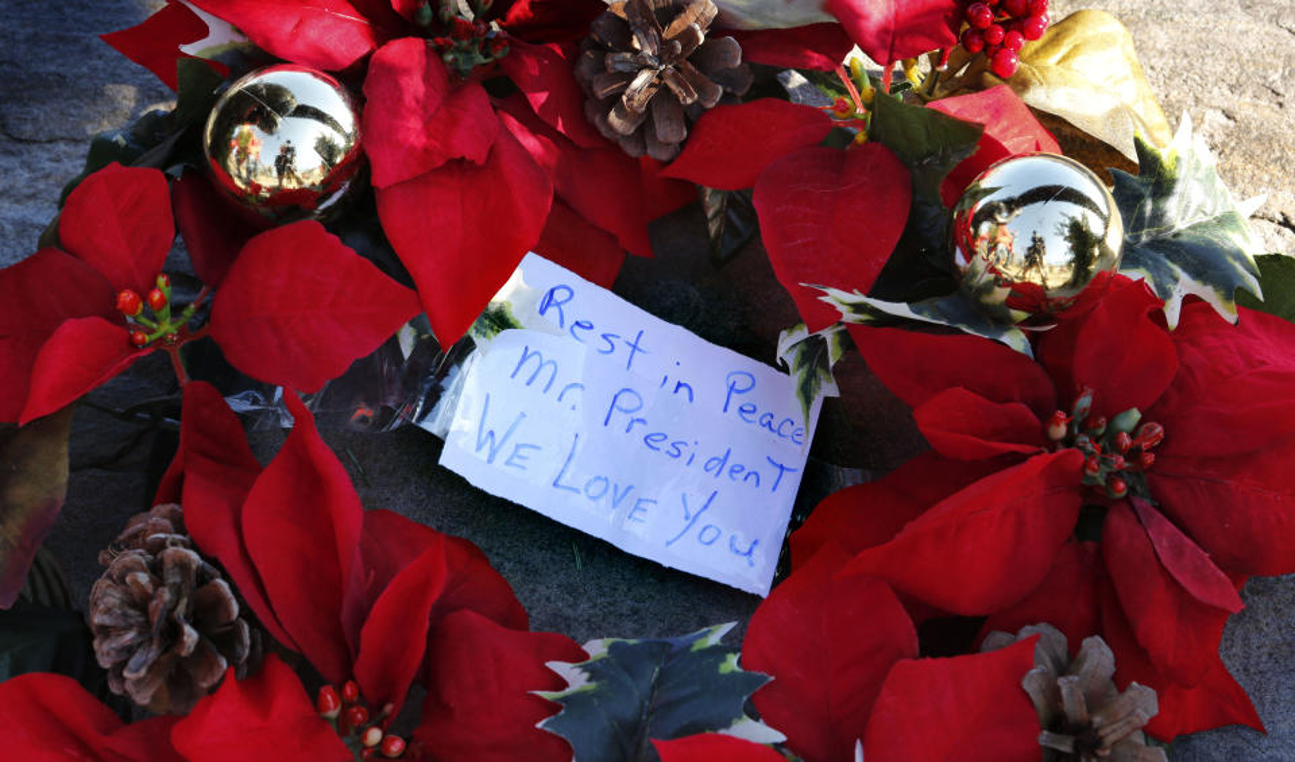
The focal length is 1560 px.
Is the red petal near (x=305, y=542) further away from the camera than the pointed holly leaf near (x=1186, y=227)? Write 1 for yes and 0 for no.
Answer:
0
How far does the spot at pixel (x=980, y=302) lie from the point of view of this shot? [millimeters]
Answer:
About 531 mm.
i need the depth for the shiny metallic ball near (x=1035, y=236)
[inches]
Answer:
About 20.4 in.
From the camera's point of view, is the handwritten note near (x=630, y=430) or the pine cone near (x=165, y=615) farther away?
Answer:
The handwritten note.
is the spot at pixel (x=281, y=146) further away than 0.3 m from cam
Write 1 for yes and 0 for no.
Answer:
1
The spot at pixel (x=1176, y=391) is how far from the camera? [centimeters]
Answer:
About 53.3 cm.
